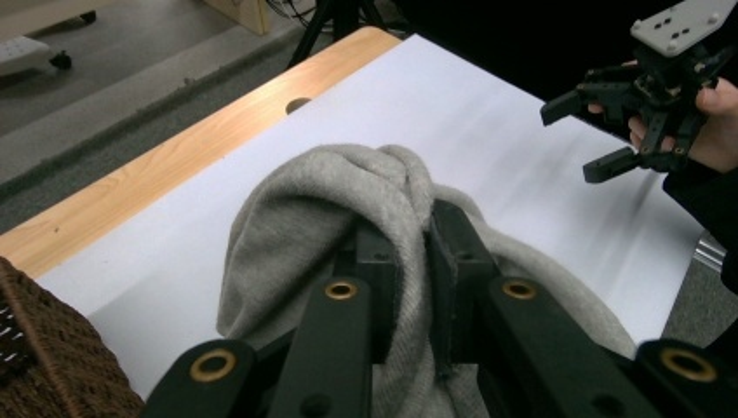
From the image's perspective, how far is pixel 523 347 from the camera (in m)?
0.06

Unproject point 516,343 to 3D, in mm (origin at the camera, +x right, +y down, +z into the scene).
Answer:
(23, 21, 59)

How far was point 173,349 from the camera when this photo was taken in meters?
0.34

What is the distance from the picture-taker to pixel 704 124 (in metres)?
0.32

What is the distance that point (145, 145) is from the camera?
4.177ft

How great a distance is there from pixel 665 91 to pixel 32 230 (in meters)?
0.66

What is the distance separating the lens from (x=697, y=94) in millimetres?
308

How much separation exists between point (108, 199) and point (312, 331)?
49.5cm

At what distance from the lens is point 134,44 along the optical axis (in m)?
1.58

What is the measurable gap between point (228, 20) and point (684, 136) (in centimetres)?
187.1

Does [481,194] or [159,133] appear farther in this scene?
[159,133]

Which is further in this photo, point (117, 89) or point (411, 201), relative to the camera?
point (117, 89)

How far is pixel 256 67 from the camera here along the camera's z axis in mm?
1545

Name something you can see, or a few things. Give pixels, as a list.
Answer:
- grey garment (348, 209)

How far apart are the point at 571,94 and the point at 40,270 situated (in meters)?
0.58

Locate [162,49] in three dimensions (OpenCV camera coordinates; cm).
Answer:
(-87.0, -67.0, 157.6)

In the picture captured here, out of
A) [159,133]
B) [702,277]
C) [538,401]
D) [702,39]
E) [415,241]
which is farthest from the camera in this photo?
[159,133]

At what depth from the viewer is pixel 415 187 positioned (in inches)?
4.10
